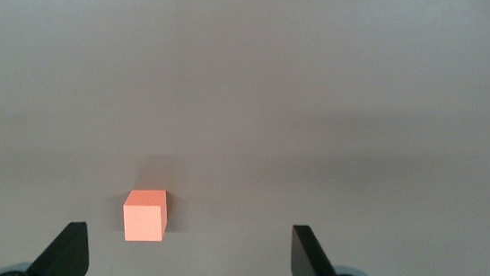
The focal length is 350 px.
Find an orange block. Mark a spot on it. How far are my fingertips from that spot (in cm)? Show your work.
Where the fingertips would meet: at (193, 231), depth ≈ 16.4 cm
Orange block: at (144, 206), depth ≈ 55.5 cm
Ahead = object depth - fingertip depth = 55.5 - 16.4 = 39.1 cm
Right of the fingertips ≈ -10.3 cm
Down from the fingertips ≈ 10.2 cm
Total distance = sqrt(ahead^2 + right^2 + down^2) = sqrt(39.1^2 + (-10.3)^2 + 10.2^2) = 41.7 cm
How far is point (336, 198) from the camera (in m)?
0.61
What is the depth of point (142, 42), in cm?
55.5
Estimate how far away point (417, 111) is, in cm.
57.9
